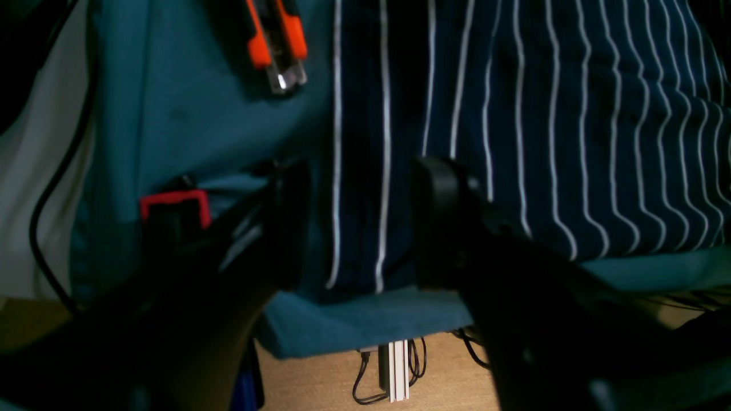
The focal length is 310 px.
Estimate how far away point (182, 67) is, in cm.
15.7
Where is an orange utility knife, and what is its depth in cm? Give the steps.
Position in the image: (275, 43)
Edges: (248, 49), (305, 43)
Apparent span = sqrt((305 - 248)^2 + (49 - 43)^2) = 57 px
Physical span: about 2.9 cm
Depth = focal length * physical span / apparent span = 310 * 2.9 / 57 = 15.8 cm
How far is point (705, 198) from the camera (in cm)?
25.4
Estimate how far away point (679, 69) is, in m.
0.254
